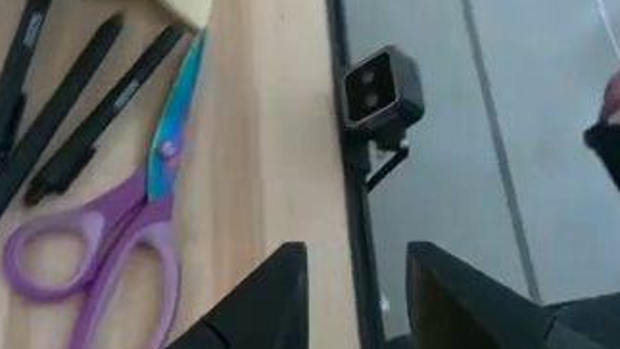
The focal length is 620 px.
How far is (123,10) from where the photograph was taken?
32.6cm

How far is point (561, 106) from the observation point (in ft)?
9.471

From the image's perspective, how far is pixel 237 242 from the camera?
0.319 meters

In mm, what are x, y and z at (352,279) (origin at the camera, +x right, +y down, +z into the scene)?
(24, 61, 363)

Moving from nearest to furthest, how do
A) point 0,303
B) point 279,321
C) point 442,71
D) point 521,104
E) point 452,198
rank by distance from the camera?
point 279,321 → point 0,303 → point 452,198 → point 442,71 → point 521,104

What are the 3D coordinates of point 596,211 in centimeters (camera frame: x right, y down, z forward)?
(122.9, 16.1, 268.2)

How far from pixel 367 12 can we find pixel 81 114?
1.932 metres

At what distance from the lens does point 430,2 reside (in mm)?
2457

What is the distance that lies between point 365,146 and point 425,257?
12.53 inches

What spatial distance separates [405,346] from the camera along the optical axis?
369 mm

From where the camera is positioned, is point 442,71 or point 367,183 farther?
point 442,71

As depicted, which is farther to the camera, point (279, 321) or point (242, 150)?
point (242, 150)

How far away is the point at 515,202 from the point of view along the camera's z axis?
2.275 m

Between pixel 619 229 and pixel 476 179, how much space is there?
3.362 ft

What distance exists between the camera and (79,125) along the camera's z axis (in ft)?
0.930

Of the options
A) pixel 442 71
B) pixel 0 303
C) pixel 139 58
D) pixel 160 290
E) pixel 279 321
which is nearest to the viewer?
pixel 279 321

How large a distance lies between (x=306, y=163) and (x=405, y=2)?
6.848ft

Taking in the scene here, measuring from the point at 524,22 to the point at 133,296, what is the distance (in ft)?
9.973

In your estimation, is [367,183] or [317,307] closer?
[317,307]

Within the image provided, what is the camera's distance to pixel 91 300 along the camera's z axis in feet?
0.839

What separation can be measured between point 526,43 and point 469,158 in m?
1.026

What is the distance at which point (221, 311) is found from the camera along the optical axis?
0.078 meters

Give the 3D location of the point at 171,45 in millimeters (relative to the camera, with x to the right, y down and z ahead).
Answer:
(-75, -71, 337)
